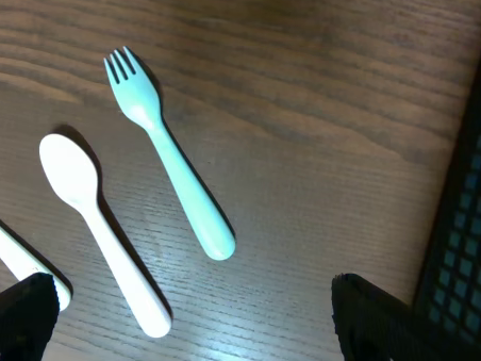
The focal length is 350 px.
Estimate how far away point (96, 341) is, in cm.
25.3
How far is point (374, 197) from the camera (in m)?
0.235
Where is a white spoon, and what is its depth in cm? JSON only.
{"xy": [66, 162], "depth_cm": 23.5}
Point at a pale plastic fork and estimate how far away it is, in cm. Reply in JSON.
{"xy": [135, 93], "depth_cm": 22.8}
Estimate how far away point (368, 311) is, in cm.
7.5
